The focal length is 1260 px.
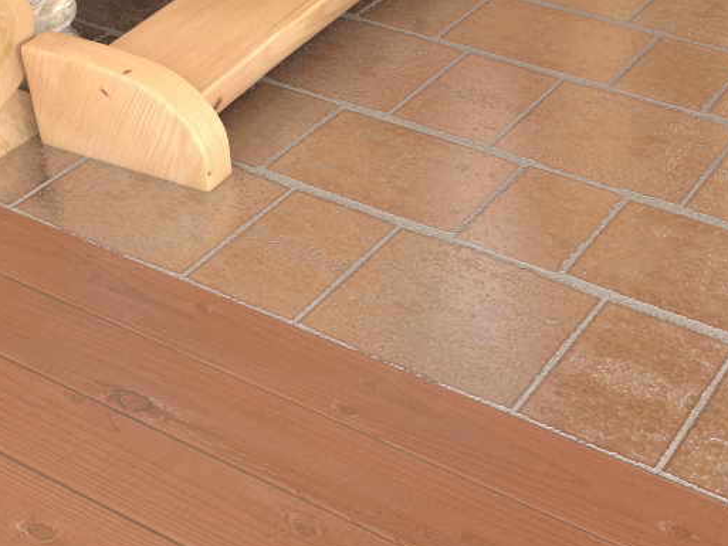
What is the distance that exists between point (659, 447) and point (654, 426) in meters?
0.06

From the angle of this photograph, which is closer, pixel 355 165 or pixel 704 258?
pixel 704 258

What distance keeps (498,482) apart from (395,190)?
3.20 feet

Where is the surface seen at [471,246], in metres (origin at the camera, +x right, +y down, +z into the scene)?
(0.24, -0.06, 2.82)

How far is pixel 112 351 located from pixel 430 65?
4.50ft

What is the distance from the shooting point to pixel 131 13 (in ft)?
12.5

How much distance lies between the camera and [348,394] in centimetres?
244

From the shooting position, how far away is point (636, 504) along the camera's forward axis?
7.16 feet

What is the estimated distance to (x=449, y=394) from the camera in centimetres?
243

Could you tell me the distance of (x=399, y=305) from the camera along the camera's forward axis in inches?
105

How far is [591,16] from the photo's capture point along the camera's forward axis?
372 centimetres

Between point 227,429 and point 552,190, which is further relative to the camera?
point 552,190

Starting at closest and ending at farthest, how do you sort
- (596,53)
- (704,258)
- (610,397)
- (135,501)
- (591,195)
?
(135,501), (610,397), (704,258), (591,195), (596,53)

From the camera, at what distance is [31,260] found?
9.30ft

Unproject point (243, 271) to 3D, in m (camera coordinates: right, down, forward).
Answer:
(-0.26, 0.00, 2.77)

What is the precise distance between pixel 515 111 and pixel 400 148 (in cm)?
35

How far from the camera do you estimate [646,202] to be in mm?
2937

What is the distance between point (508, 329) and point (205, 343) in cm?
62

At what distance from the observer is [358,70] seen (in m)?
3.50

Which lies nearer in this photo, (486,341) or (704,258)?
(486,341)

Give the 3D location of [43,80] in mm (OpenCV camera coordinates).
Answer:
(-765, -461, 3095)

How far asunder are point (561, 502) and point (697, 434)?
12.5 inches

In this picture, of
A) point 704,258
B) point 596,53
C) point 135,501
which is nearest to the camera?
point 135,501
